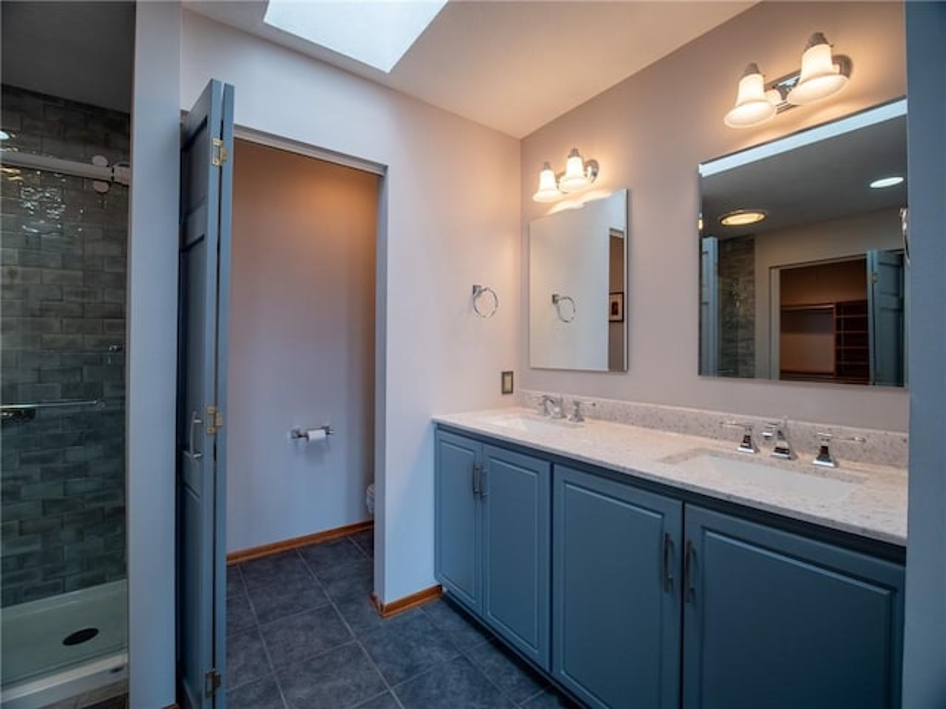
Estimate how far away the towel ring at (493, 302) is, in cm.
251.6
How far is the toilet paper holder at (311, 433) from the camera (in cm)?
281.2
